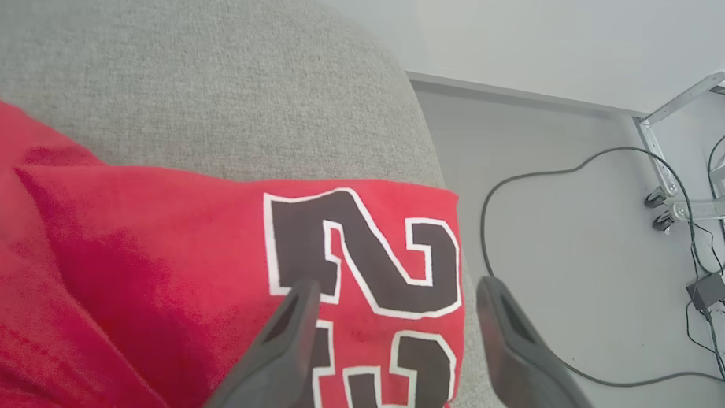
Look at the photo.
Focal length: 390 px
Question: what is distance of the pale floor @ column 578, row 271 to the camera
Answer in cm. A rough figure will do.
Answer: 74

Question: Who is nearer to the camera, the point at column 674, row 394 or the point at column 653, row 148?
Answer: point at column 674, row 394

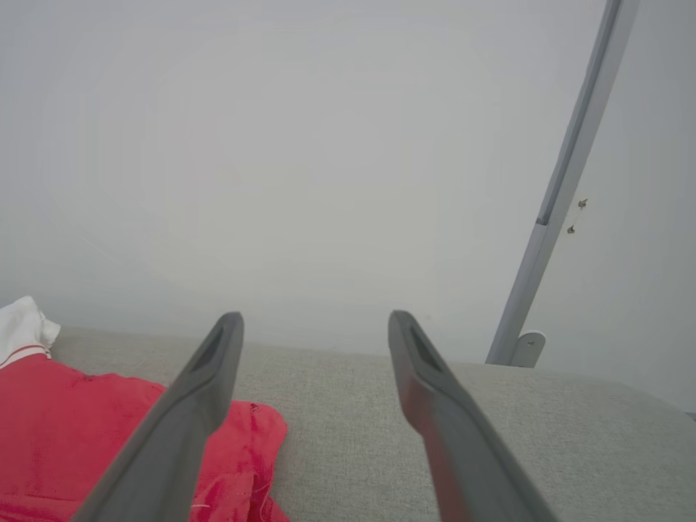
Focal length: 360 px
Question: what is distance of the point at column 514, row 194 to the camera
Answer in cm. A rough figure will do.
Answer: 47

Question: Who is nearer to the camera, the pale wall @ column 279, row 146 or the grey metal post @ column 562, row 188?
Answer: pale wall

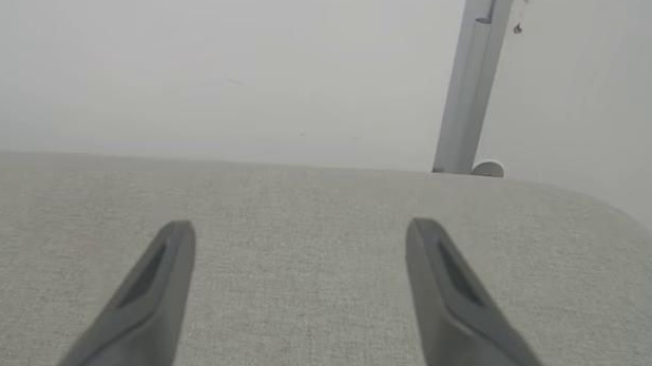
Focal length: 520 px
Question: what is distance of the point at column 11, row 223 to the camera
Answer in cm. A rough figure will do.
Answer: 36

Question: Who is nearer to the camera, the point at column 111, row 355 or the point at column 630, row 55?
Answer: point at column 111, row 355

